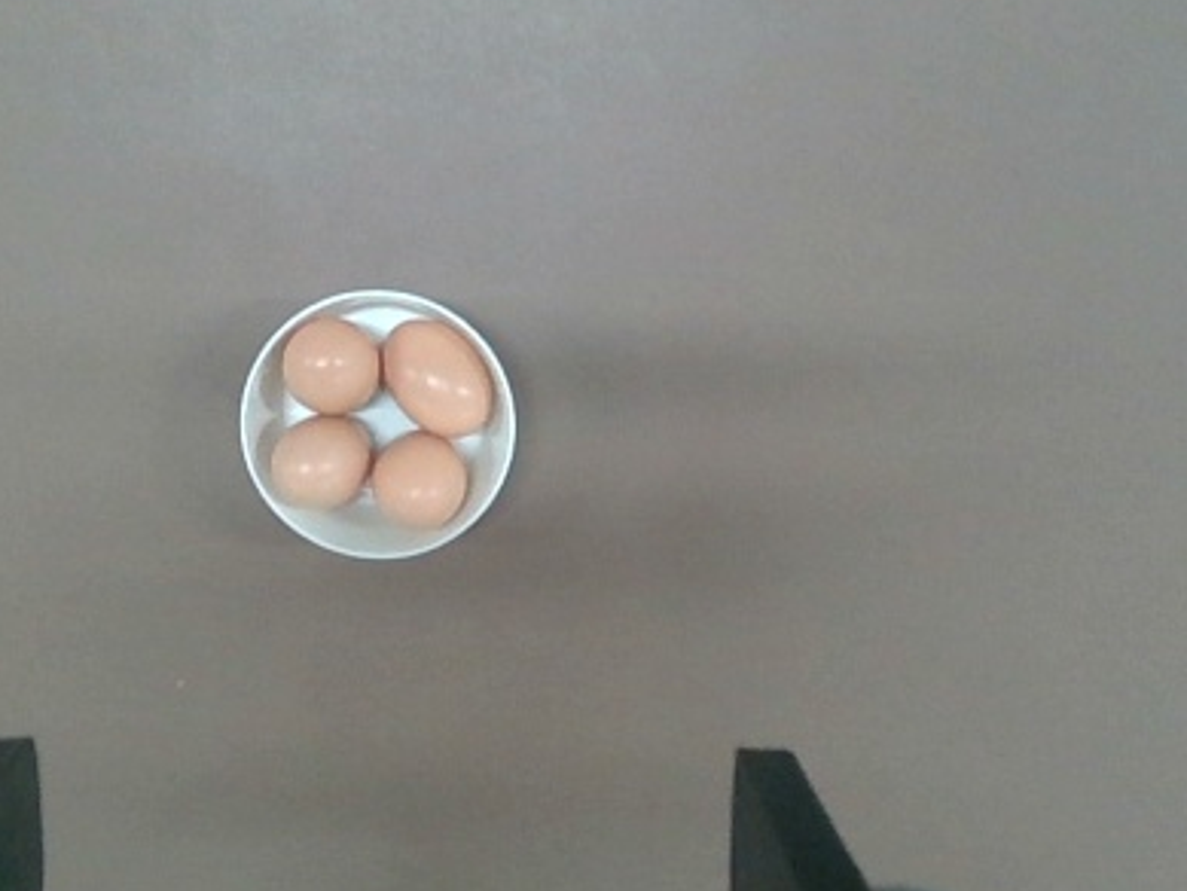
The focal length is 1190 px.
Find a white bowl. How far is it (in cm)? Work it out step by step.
Position in the image: (355, 532)
Endpoints: (242, 424), (514, 424)
Span in the image = 514 - 242 = 272 px
Actual span ≈ 11.9 cm
Depth = focal length × actual span / span in the image = 1190 × 11.9 / 272 = 52.1 cm
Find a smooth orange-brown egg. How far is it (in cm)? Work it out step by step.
Position in the image: (422, 471)
Endpoints: (419, 434), (419, 529)
Span in the image = 529 - 434 = 95 px
Actual span ≈ 4.1 cm
Depth = focal length × actual span / span in the image = 1190 × 4.1 / 95 = 51.4 cm
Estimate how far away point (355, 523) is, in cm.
52.9
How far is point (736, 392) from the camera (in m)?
0.556
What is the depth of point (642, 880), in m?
0.595
